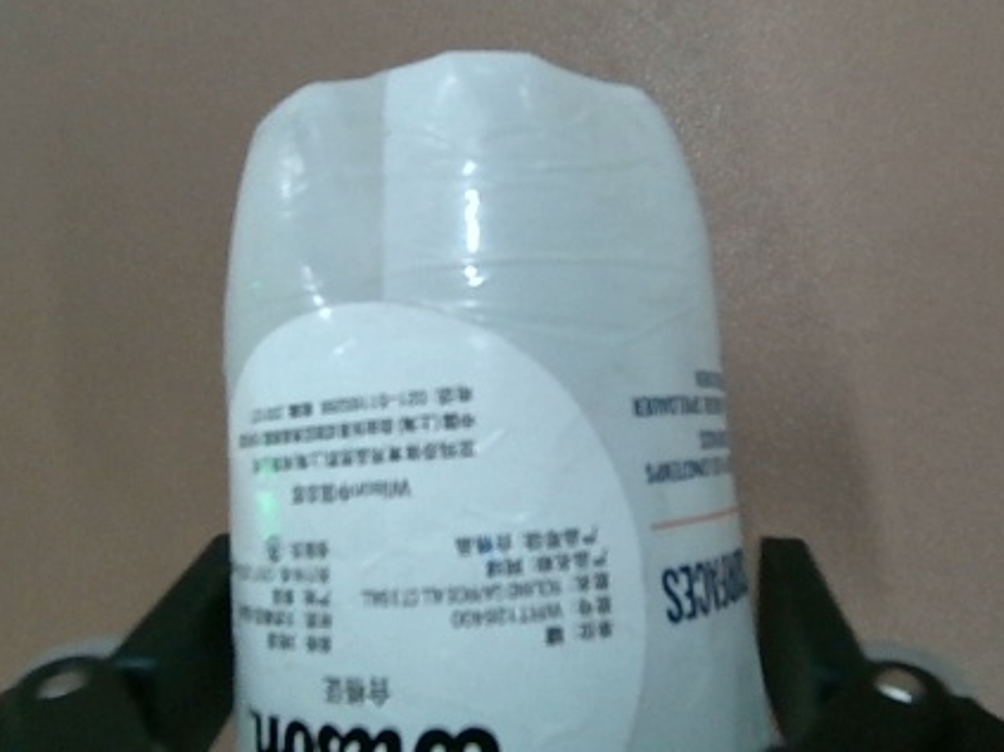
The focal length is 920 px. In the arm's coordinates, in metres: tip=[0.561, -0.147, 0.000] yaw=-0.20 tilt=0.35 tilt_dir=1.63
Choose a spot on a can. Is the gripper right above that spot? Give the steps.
Can: pixel (485, 454)
Spot straight below the gripper: (509, 597)
Error right in the image ≈ 0.008 m (as if seen from straight overhead; perspective puts the point's pixel left of the landing spot)
Error up in the image ≈ 0.023 m
Image right, in the arm's axes = (cos(yaw), sin(yaw)) = (cos(-0.20), sin(-0.20)) = (0.980, -0.199)
Image up, in the arm's axes = (-sin(yaw), cos(yaw)) = (0.199, 0.980)
Move = error right × image right + error up × image up = 0.008 × (0.980, -0.199) + 0.023 × (0.199, 0.980) = (0.012, 0.021) m
Goal = tip + move = (0.561, -0.147) + (0.012, 0.021) = (0.573, -0.126) m
Distance to move = √(0.012² + 0.021²) = 0.024 m
Lined up (within 0.02 m)? 0.024 ≥ 0.02, so no
